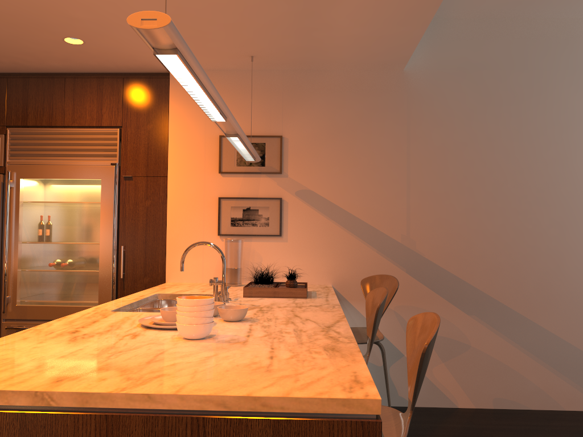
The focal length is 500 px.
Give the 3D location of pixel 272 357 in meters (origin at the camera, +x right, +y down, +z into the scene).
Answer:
(-0.06, 0.43, 1.57)

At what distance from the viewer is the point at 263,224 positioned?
3.91 metres

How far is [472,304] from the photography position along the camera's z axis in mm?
3852

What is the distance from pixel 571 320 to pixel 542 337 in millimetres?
255

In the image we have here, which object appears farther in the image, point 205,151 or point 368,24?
point 205,151

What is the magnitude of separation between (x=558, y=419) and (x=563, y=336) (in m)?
0.60

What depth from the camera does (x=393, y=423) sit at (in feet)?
5.47

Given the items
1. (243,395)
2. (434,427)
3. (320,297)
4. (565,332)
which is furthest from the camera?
(565,332)

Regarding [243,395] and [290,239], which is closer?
[243,395]

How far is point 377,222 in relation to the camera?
3.90m

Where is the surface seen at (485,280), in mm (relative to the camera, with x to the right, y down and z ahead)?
(1484, 471, 3853)

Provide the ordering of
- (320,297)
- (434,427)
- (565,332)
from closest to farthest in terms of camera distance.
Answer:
(320,297) → (434,427) → (565,332)

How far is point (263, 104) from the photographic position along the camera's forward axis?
396 centimetres

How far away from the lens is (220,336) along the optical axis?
1895mm

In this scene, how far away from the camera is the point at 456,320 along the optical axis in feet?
12.6

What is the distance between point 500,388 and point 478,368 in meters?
0.22

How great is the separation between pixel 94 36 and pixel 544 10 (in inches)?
128

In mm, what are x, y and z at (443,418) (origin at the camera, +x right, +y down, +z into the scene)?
(1082, 1428, 3602)

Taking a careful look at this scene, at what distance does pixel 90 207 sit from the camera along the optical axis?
4023mm

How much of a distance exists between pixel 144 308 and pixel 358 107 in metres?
2.21

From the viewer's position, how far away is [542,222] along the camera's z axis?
3852 mm

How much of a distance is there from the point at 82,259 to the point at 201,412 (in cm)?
316
